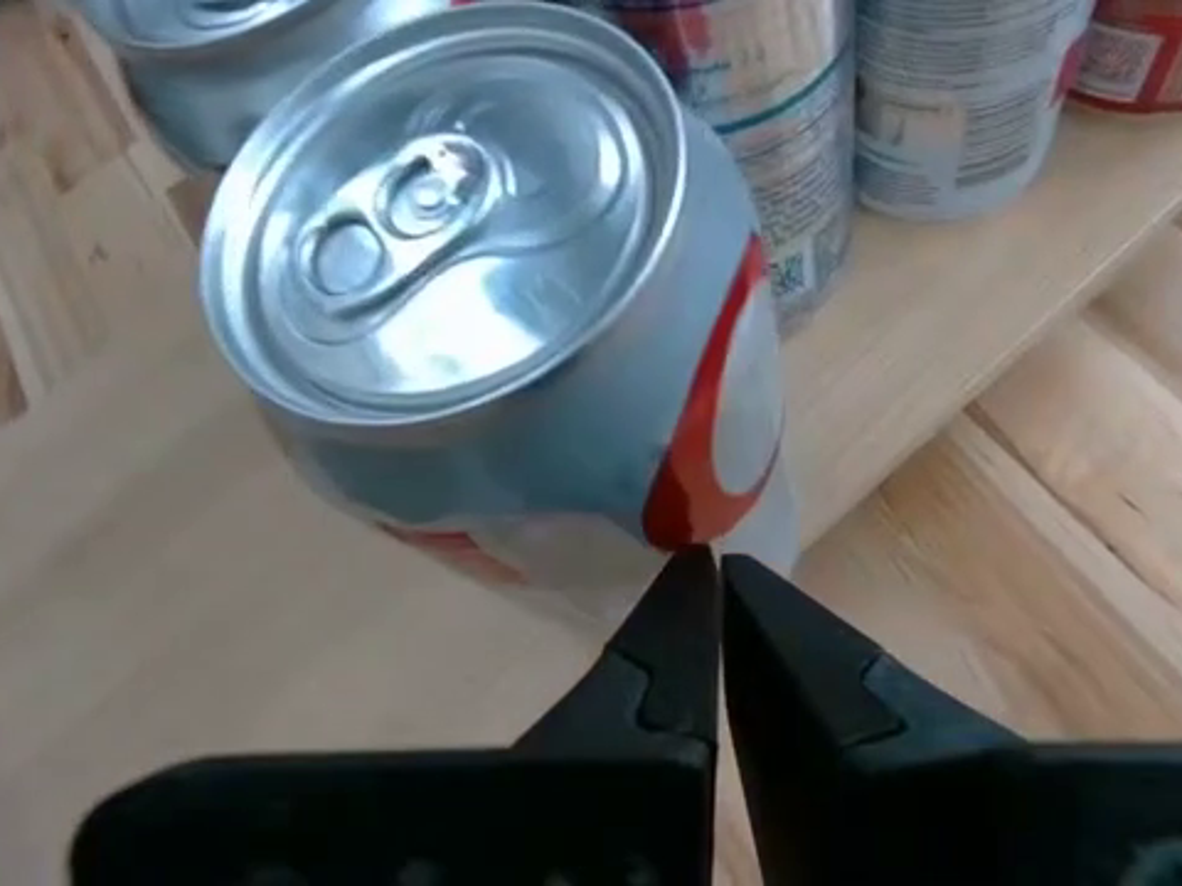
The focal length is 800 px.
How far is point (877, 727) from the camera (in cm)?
6.1
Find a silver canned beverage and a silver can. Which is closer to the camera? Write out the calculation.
Silver canned beverage: at (486, 284), depth: about 8.3 cm
Silver can: at (754, 57), depth: about 12.9 cm
Compare the depths: 8.3 < 12.9
Answer: silver canned beverage
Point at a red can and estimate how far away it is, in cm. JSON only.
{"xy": [1175, 50], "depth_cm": 18.2}
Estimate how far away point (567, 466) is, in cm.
8.8
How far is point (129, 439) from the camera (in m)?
0.241
